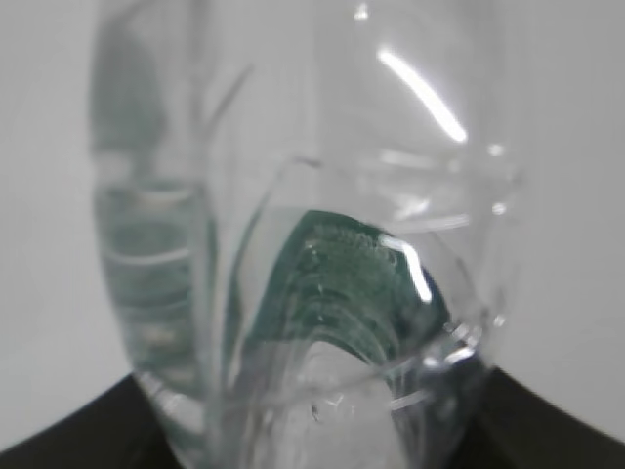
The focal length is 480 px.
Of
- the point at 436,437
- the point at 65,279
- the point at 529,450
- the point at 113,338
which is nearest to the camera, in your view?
the point at 529,450

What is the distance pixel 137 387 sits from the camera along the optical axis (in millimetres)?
82

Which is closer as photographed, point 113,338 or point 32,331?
point 32,331

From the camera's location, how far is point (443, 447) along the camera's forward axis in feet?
0.28

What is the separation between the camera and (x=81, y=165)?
32.6cm

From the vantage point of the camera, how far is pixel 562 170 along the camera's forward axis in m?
0.34

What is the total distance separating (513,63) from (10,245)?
34.4cm

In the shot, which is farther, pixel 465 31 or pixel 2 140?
pixel 465 31

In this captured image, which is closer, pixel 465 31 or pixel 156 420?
pixel 156 420

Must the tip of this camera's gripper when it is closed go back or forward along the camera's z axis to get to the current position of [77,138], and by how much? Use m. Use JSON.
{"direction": "forward", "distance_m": 0.201}

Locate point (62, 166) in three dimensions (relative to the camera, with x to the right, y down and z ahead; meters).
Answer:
(-0.160, -0.032, 0.305)

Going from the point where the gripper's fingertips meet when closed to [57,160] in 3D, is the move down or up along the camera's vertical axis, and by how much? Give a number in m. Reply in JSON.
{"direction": "up", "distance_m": 0.060}

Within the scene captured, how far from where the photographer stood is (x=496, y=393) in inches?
3.06

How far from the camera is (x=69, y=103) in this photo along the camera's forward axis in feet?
1.02

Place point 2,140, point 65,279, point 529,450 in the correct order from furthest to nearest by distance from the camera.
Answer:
point 65,279
point 2,140
point 529,450

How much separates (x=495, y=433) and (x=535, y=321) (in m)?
0.31

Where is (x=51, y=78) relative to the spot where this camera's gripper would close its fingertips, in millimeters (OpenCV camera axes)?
(-157, -108, 170)

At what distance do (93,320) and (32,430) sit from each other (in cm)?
8.4

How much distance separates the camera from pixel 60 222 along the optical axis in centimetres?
30.5

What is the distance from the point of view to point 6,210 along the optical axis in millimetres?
257

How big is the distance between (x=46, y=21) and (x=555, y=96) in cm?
33.7

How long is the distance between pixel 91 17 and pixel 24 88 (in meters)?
0.09

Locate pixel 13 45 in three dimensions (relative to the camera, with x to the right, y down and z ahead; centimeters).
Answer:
(-16.0, -9.0, 25.5)

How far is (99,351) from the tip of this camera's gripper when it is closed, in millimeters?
301

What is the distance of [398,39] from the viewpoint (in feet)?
1.15

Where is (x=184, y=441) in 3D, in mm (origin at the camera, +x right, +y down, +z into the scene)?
(-22, 38, 82)
